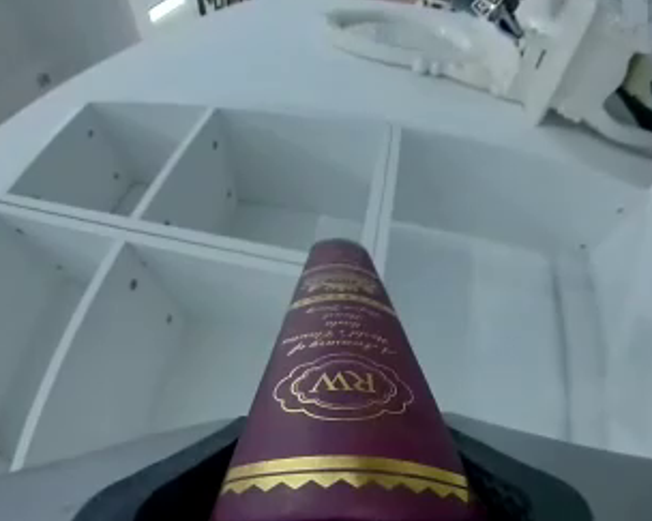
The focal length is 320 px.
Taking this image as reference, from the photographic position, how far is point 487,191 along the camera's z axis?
573 millimetres

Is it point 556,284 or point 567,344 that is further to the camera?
point 556,284

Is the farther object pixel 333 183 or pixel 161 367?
pixel 333 183

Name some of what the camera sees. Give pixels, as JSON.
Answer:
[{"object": "red wedge", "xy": [335, 402]}]

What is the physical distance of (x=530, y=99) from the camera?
990mm

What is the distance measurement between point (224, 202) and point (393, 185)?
360mm

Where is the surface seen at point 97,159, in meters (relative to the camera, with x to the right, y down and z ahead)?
(-0.494, -0.219, 0.604)

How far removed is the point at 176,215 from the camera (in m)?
0.48

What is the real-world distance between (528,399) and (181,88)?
51.06 inches

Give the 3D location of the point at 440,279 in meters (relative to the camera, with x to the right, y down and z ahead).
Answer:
(0.232, 0.039, 0.637)

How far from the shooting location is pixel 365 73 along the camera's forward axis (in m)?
1.06

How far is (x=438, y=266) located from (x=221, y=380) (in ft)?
1.54

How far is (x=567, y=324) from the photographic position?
577 millimetres

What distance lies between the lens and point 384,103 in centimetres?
96.3

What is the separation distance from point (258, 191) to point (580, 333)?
2.426 feet

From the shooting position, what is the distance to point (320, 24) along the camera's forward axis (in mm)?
1323

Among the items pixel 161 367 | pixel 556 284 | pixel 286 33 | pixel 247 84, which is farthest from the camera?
pixel 286 33

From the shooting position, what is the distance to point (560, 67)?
32.03 inches
